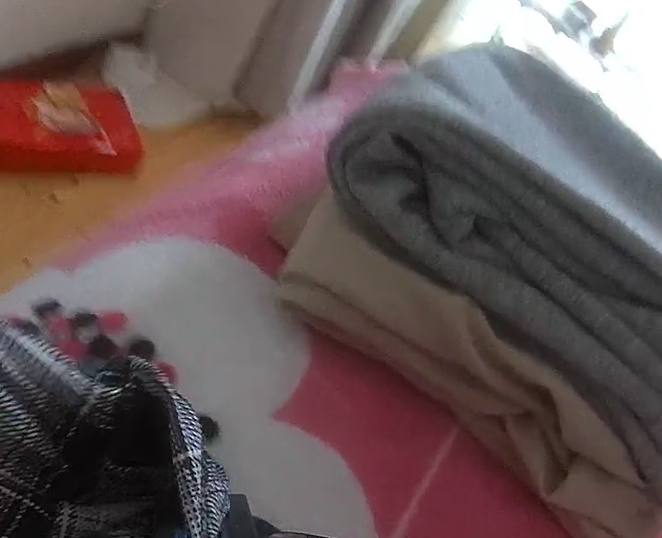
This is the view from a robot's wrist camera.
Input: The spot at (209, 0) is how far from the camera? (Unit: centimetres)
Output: 121.8 cm
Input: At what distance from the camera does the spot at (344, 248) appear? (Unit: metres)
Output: 0.281 m
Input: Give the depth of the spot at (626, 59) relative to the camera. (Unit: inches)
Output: 70.9 in
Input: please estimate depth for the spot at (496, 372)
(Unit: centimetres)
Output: 27.0 cm
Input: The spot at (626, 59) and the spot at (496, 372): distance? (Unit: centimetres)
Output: 190.0 cm
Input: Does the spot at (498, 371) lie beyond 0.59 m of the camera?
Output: no
